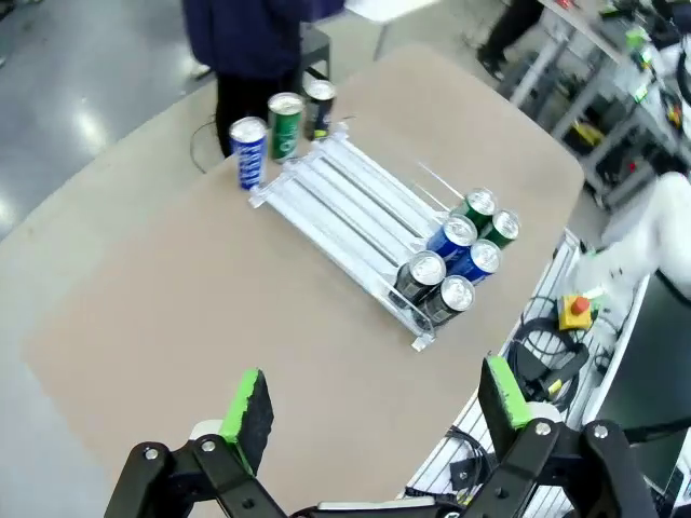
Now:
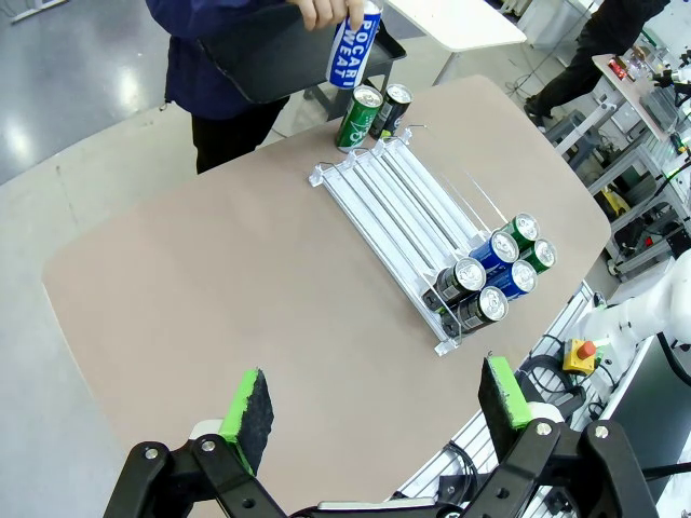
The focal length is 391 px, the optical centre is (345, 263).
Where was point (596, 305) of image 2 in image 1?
[584, 253]
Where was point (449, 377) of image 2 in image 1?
[433, 371]
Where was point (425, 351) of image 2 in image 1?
[402, 349]
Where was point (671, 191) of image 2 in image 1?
[642, 112]
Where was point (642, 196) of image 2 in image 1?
[615, 122]
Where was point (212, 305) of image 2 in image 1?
[180, 354]
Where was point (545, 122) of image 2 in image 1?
[501, 66]
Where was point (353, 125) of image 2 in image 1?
[280, 136]
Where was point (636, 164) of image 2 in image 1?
[601, 90]
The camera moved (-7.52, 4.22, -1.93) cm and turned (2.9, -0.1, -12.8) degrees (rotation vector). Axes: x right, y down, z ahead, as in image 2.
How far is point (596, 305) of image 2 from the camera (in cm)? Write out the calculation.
Match in image 1: (584, 253)
Lens distortion: too large to triangulate
Depth by eye ~ 96.1 cm
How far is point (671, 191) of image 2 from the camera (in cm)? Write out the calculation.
Match in image 1: (642, 112)
Lens distortion: too large to triangulate
Depth by eye ~ 143.2 cm
